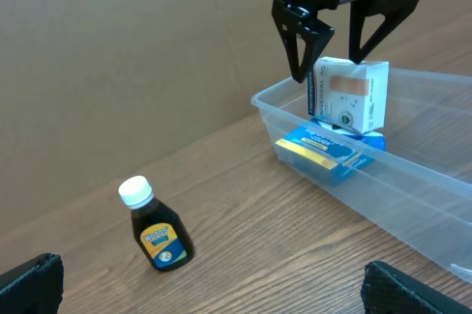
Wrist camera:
> what's the forward distance to the container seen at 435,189 from the fingertips along the approach axis
0.107 m
> Where is the container left-right relative to the gripper fingers, and how far?
Right 0.149 m
> Tell me the sideways offset of the bottle seen at 160,233 relative to the end effector.
Left 0.054 m
> Along the gripper's pointing direction, how far is the fingertip plane from the bottle seen at 160,233?
0.187 m
